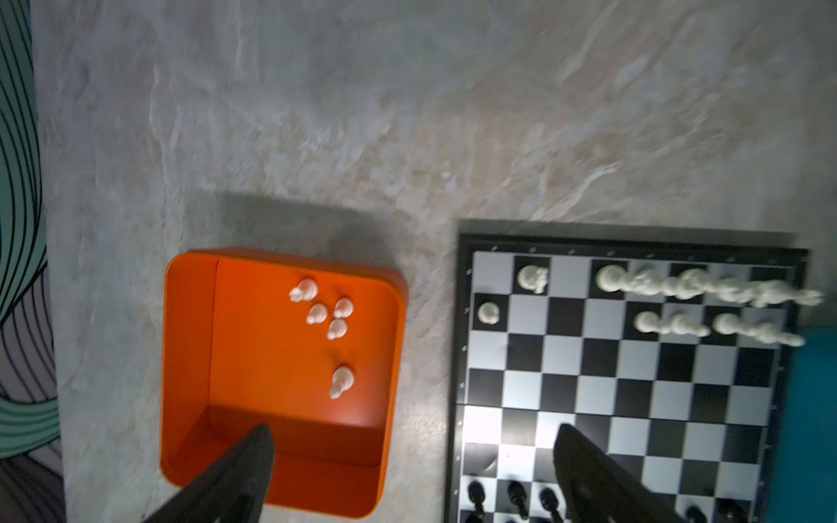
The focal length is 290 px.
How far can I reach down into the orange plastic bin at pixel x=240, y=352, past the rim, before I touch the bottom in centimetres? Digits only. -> 5.4
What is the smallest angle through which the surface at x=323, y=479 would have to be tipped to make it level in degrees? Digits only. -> 84
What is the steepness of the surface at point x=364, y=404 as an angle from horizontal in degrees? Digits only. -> 0
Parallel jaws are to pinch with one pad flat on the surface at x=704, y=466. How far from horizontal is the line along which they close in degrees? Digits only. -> 90
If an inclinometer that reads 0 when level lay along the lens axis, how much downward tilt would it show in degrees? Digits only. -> 85
